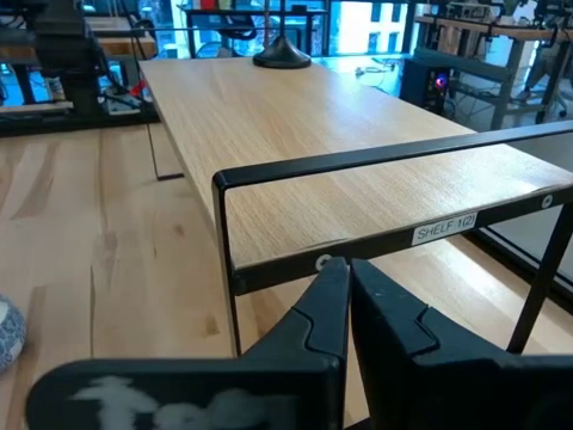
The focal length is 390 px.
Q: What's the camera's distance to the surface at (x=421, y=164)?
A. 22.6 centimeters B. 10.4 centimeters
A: A
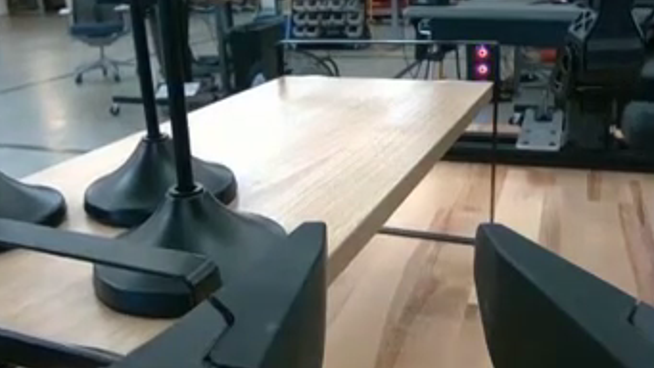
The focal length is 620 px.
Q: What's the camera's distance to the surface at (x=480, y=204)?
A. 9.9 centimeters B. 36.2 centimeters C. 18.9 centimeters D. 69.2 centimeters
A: D
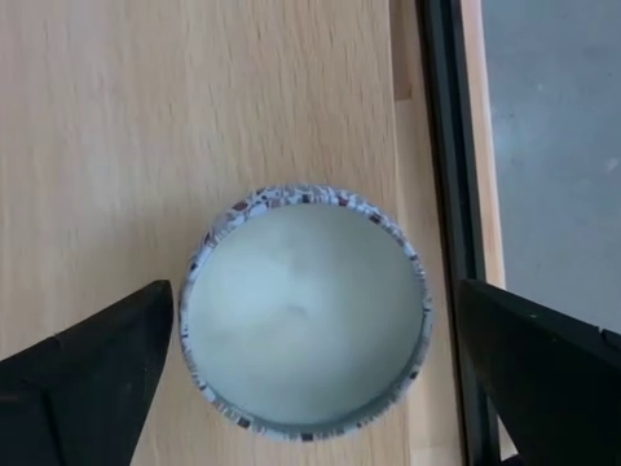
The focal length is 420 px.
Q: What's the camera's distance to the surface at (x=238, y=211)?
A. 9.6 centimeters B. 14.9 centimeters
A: A
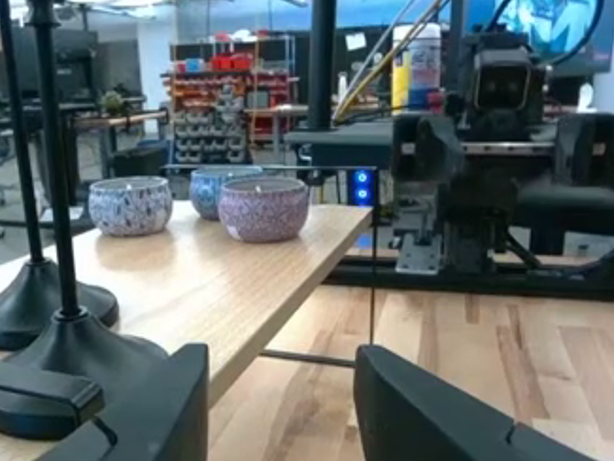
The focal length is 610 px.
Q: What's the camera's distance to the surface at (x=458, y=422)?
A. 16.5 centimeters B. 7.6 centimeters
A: B
